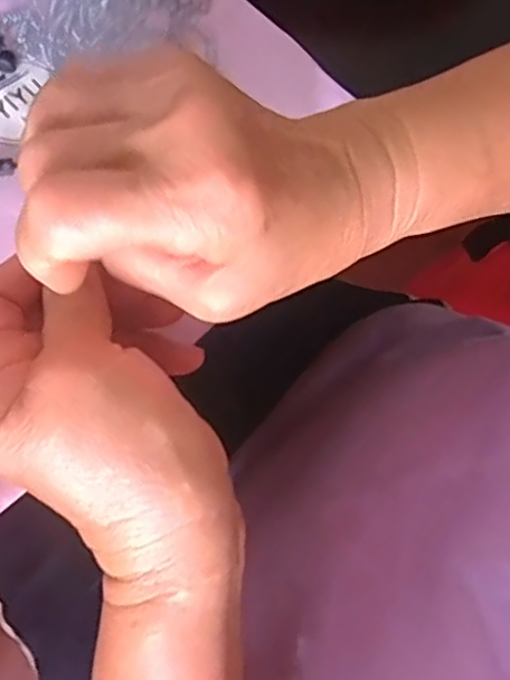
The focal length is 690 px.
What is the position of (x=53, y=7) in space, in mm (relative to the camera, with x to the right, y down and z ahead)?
(-101, -167, 326)

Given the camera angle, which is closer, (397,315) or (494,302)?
(397,315)

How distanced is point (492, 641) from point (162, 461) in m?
0.114

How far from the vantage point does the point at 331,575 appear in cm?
29.1

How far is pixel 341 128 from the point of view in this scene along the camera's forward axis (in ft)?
0.773

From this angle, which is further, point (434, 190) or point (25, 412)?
point (434, 190)

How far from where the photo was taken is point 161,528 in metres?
0.210

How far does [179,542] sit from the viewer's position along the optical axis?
0.212 metres

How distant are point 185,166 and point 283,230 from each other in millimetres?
37

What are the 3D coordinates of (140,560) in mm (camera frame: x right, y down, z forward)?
(-35, 66, 213)

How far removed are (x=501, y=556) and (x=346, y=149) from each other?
14.4 centimetres

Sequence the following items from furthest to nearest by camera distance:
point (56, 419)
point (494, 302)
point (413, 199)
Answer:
point (494, 302) → point (413, 199) → point (56, 419)

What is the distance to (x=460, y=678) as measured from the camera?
219 millimetres

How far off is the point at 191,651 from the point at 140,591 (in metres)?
0.023

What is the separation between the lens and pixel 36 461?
205mm

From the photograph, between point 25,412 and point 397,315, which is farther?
point 397,315

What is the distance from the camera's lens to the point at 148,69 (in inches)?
8.06

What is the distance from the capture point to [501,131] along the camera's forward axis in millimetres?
249

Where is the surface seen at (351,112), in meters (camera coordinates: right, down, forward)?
(0.035, -0.083, 0.244)

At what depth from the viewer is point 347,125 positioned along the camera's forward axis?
0.237m

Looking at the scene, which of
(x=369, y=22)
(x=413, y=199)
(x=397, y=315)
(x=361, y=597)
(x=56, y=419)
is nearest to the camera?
(x=56, y=419)

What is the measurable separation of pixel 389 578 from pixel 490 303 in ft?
1.398
